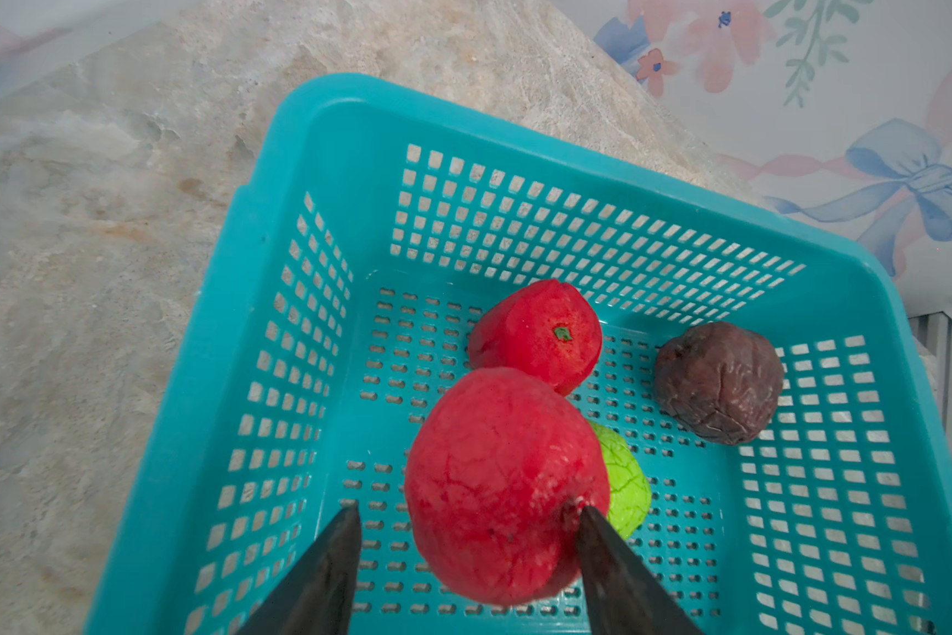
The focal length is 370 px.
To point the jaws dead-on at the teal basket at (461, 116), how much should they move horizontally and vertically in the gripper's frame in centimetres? 0.4 left / 8.6 up
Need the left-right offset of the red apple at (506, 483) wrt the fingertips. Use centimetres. 0.8 right
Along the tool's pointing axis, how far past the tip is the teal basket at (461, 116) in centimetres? 12.0
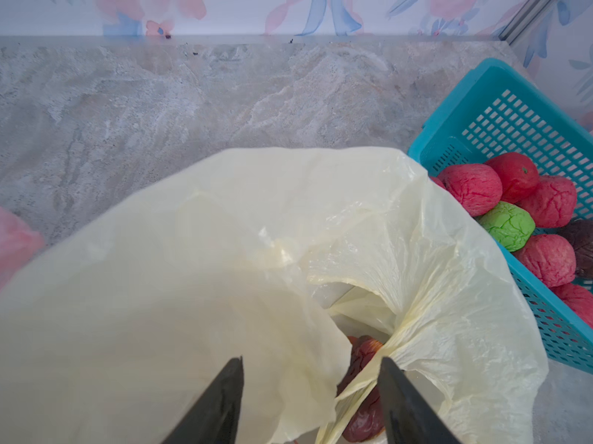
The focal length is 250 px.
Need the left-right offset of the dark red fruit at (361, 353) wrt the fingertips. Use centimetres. 4.7 right
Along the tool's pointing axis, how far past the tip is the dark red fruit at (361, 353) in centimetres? 9.7
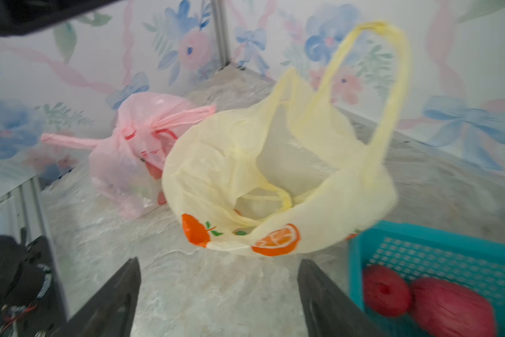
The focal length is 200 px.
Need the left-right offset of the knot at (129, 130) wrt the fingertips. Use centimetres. 19.5 left
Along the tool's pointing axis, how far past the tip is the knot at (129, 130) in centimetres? 32.5
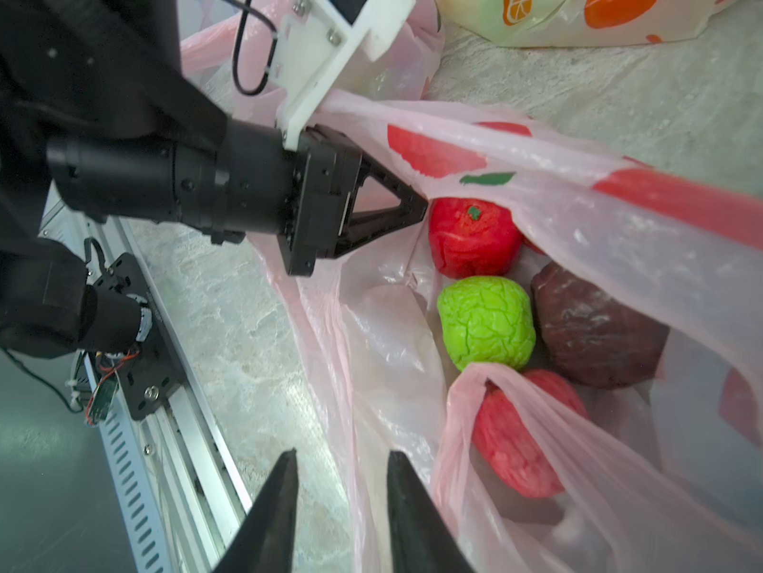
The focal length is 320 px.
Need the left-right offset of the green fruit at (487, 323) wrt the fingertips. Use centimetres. 8.2 right
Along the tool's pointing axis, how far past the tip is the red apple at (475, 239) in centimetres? 14.5
